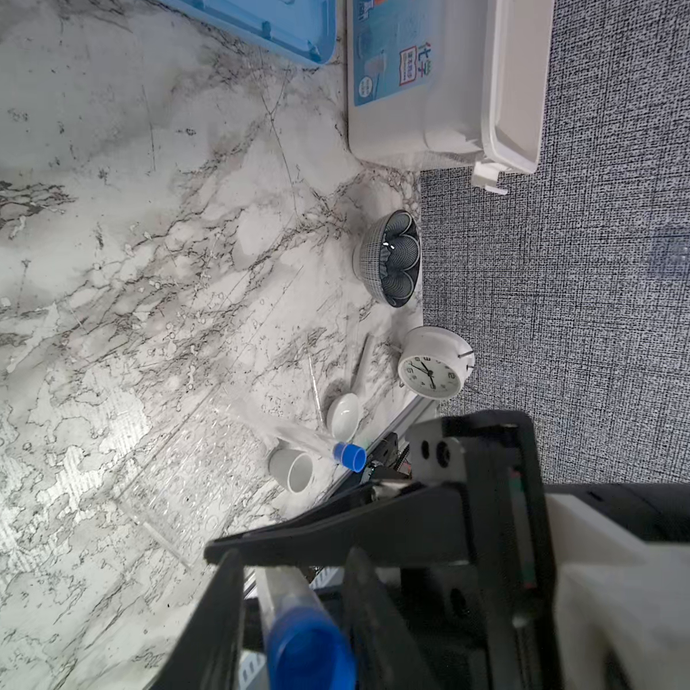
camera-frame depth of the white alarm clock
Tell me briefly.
Roughly 602 millimeters from the viewpoint.
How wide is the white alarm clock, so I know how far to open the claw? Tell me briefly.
Roughly 103 millimeters.
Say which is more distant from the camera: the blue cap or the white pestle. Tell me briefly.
The white pestle is the more distant one.
